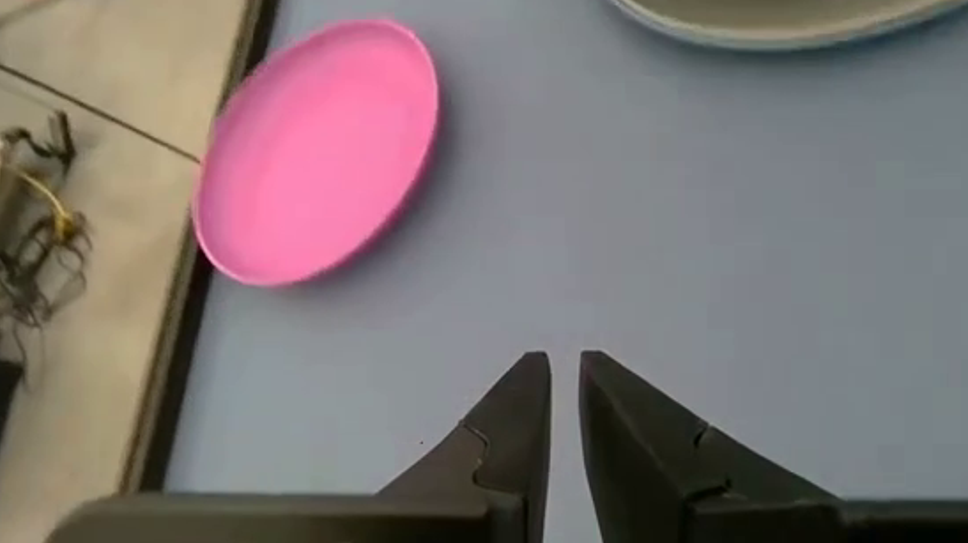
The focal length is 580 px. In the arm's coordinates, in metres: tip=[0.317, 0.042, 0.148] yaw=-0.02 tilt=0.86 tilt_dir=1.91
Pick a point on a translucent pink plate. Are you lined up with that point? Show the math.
Translucent pink plate: at (324, 128)
Spot straight below the gripper: (678, 476)
Offset right in the picture: about -0.212 m
Offset up in the picture: about 0.245 m
Picture right, in the arm's axes = (cos(yaw), sin(yaw)) = (cos(-0.02), sin(-0.02)) = (1.000, -0.020)
Picture up, in the arm's axes = (-sin(yaw), cos(yaw)) = (0.020, 1.000)
Move = offset right * picture right + offset up * picture up = -0.212 * (1.000, -0.020) + 0.245 * (0.020, 1.000) = (-0.207, 0.249) m
New position = tip + move = (0.317, 0.042) + (-0.207, 0.249) = (0.110, 0.291) m
Distance to move = sqrt((-0.207)^2 + 0.249^2) = 0.324 m
Lined up (within 0.02 m)? 0.324 >= 0.02, so no
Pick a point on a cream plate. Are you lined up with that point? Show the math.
Cream plate: at (848, 9)
Spot straight below the gripper: (678, 476)
Offset right in the picture: about 0.105 m
Offset up in the picture: about 0.195 m
Picture right, in the arm's axes = (cos(yaw), sin(yaw)) = (cos(-0.02), sin(-0.02)) = (1.000, -0.020)
Picture up, in the arm's axes = (-sin(yaw), cos(yaw)) = (0.020, 1.000)
Move = offset right * picture right + offset up * picture up = 0.105 * (1.000, -0.020) + 0.195 * (0.020, 1.000) = (0.109, 0.193) m
New position = tip + move = (0.317, 0.042) + (0.109, 0.193) = (0.426, 0.235) m
Distance to move = sqrt(0.109^2 + 0.193^2) = 0.222 m
Lined up (within 0.02 m)? 0.222 >= 0.02, so no
